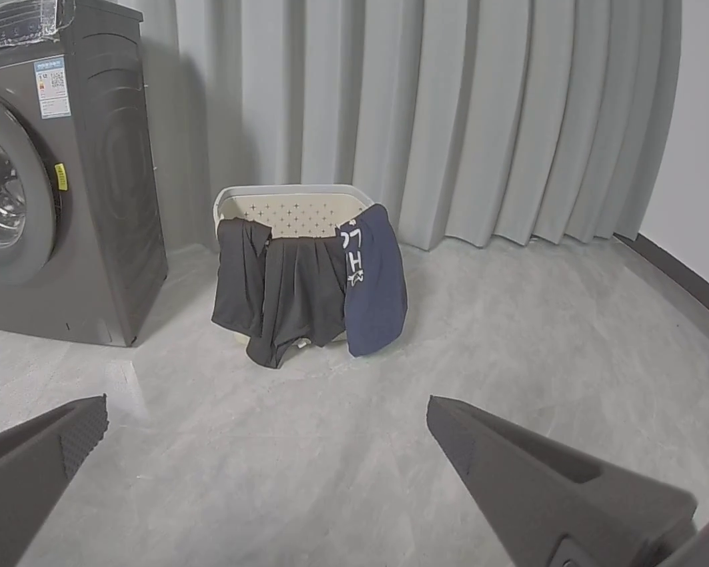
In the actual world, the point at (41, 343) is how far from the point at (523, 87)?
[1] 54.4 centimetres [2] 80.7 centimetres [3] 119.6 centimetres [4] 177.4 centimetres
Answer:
[4] 177.4 centimetres
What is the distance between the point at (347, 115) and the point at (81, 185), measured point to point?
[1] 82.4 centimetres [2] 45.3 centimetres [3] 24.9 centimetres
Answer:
[1] 82.4 centimetres
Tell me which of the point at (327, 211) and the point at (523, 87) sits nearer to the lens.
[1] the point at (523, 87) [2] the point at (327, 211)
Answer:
[2] the point at (327, 211)
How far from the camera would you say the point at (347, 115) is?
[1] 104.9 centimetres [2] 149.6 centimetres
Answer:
[1] 104.9 centimetres
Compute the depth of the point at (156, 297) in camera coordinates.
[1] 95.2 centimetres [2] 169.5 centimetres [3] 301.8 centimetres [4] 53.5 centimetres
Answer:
[1] 95.2 centimetres
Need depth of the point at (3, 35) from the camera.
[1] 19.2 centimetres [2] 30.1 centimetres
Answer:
[2] 30.1 centimetres
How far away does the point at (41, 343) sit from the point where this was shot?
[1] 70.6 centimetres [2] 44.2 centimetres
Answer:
[1] 70.6 centimetres
